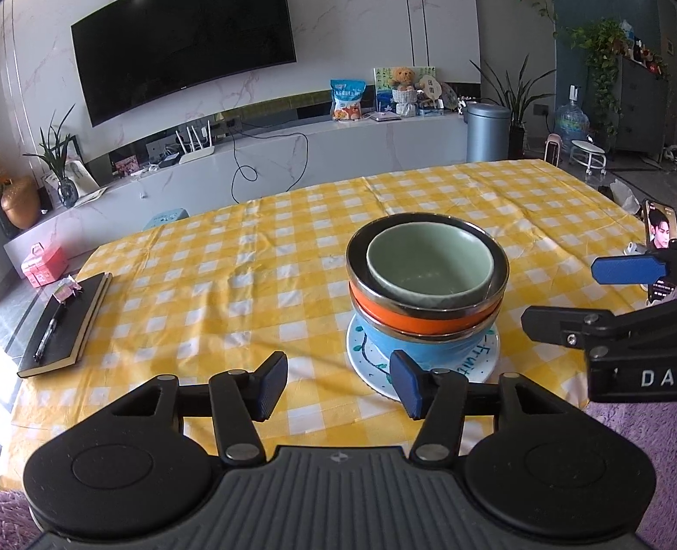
[request] Is point (125, 247) out past 25 centimetres from the camera?
[reply] yes
[request] Of point (293, 220) and the blue bowl @ (417, 345), which one is farther from the camera?
[reply] point (293, 220)
[request] Camera distance of the desk @ (207, 278)? [cm]
[reply] 44.3 centimetres
[request] i need the depth for the black notebook @ (62, 325)
[cm]
[reply] 35.4 centimetres
[request] which one is more distant the orange bowl @ (424, 317) or the green bowl @ (428, 269)
[reply] the green bowl
[request] If you measured from the camera, would point (129, 369) or point (300, 150) be closer?
[reply] point (129, 369)
[request] Need to know the nearer one: point (430, 79) or point (404, 179).
[reply] point (404, 179)
[request] Find the depth of point (343, 158). [cm]
[reply] 161.7 centimetres
